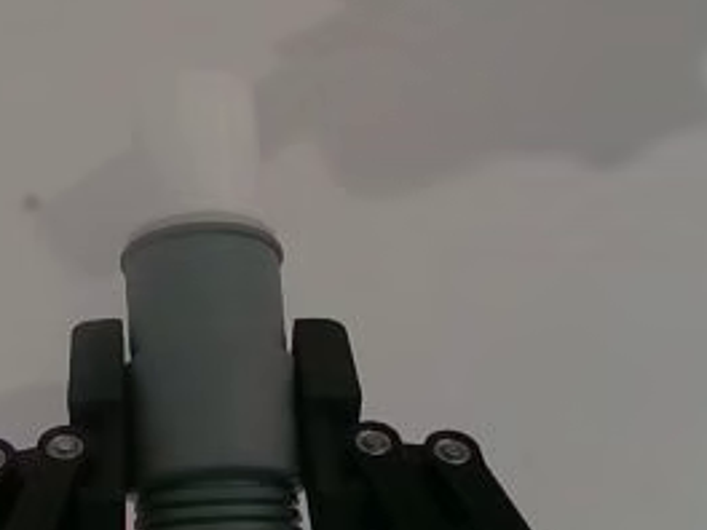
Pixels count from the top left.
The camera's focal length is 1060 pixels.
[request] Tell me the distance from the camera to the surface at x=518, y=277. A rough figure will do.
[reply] 280 mm
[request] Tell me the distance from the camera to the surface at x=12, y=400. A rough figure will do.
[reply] 270 mm
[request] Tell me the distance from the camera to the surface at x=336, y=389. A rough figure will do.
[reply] 161 mm
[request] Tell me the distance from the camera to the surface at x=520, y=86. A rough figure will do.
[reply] 309 mm
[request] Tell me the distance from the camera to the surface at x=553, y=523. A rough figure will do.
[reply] 248 mm
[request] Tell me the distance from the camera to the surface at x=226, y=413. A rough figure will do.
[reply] 156 mm
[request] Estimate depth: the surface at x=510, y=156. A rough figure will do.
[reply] 298 mm
